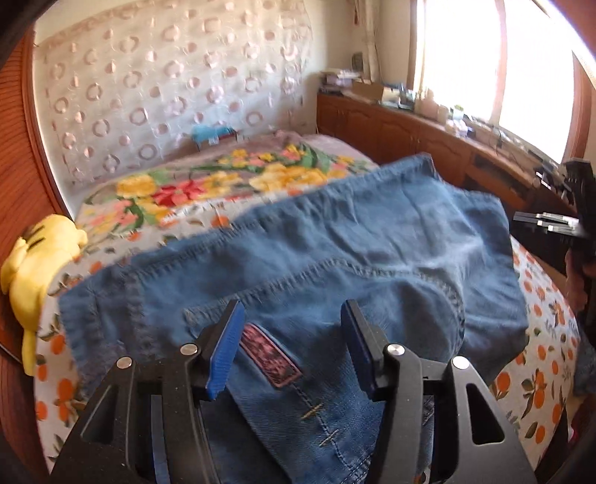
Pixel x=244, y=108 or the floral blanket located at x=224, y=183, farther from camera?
Pixel x=244, y=108
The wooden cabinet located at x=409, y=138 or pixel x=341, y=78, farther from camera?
Pixel x=341, y=78
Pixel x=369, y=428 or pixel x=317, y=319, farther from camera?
Pixel x=317, y=319
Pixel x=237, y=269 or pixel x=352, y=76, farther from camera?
Pixel x=352, y=76
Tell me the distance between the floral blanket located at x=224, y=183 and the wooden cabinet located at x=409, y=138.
Around 1.17 m
